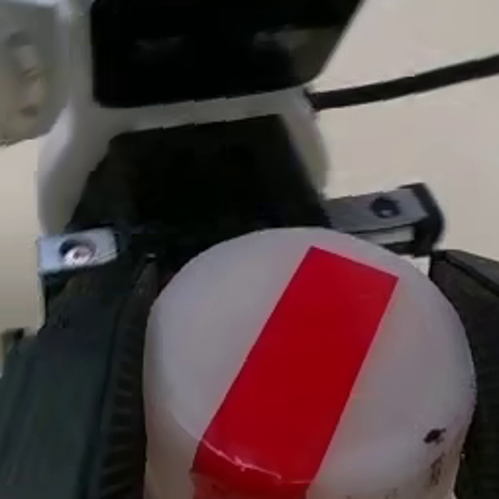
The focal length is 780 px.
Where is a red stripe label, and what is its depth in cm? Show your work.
Location: (272, 429)
Edge pixels: (234, 380), (338, 420)
Size in pixels = sqrt((338 - 234)^2 + (420 - 380)^2) = 111 px
Real size ≈ 1.1 cm
Depth = focal length * real size / size in pixels = 780 * 1.1 / 111 = 7.7 cm
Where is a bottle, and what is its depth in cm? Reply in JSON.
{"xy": [311, 370], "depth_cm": 8.2}
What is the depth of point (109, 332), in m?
0.077
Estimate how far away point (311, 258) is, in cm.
9.5
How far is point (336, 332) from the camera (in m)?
0.086
